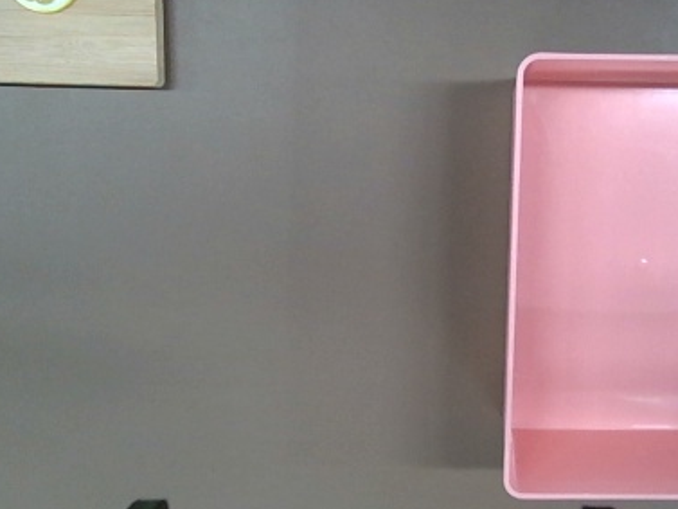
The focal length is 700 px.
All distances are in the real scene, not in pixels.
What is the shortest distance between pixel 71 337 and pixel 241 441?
17.3 cm

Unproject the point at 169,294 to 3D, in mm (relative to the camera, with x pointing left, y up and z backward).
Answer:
(142, -34, -614)

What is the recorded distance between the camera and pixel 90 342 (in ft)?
2.07

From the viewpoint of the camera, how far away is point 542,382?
58.4 cm

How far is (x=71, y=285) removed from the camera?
62.5 centimetres

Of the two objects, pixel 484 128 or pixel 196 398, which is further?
pixel 196 398

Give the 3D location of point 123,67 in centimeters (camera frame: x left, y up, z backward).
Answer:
(16.8, 14.7, -57.5)

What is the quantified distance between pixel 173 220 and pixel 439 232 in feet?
0.73

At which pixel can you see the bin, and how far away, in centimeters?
[675, 263], 55.2 centimeters

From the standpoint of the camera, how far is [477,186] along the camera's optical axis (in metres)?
0.56

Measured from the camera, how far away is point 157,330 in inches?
24.49

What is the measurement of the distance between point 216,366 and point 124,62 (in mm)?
261

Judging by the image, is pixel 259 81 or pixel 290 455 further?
pixel 290 455

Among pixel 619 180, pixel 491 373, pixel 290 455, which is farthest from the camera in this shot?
pixel 290 455

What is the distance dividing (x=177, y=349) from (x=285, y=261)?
0.12 meters

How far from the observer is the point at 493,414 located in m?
0.60

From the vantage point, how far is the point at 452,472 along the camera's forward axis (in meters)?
0.61

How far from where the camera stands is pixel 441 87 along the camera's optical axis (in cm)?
55.3
